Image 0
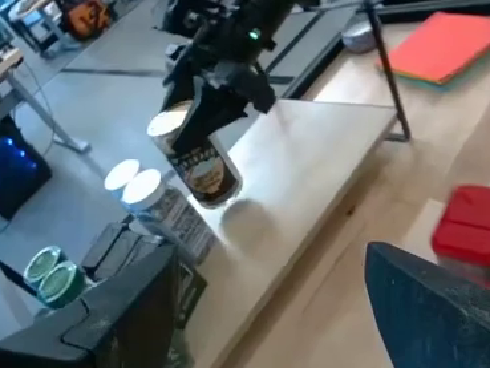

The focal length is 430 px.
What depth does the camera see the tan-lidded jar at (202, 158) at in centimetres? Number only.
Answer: 44.4
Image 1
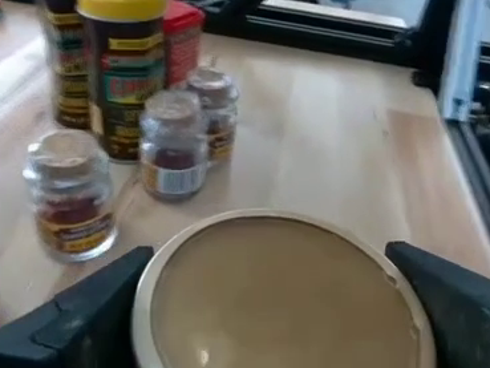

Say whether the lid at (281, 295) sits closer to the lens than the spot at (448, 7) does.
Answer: yep
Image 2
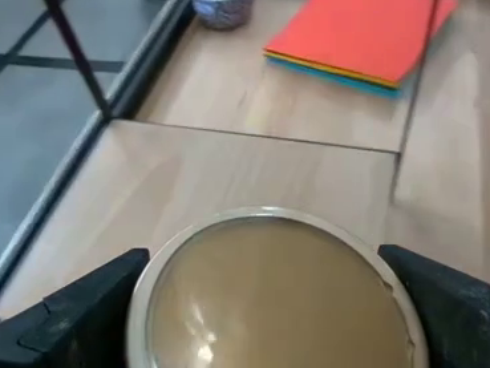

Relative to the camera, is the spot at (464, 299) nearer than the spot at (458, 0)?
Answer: yep
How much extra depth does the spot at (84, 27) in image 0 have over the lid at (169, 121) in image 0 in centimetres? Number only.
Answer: 480.6
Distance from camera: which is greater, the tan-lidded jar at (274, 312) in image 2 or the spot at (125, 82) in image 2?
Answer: spot at (125, 82) in image 2
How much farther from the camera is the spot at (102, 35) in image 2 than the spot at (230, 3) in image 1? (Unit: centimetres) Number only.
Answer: 158.0
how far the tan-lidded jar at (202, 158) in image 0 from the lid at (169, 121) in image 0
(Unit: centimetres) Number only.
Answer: 5.1
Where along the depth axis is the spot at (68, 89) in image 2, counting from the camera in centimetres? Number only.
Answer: 183.1
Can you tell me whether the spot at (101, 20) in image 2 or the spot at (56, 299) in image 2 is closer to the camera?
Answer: spot at (56, 299) in image 2
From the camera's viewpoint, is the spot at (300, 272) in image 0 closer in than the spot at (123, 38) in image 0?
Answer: yep
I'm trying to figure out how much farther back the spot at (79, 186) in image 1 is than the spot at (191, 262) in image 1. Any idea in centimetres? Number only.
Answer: 10.7
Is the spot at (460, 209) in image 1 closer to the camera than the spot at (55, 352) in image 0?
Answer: nope
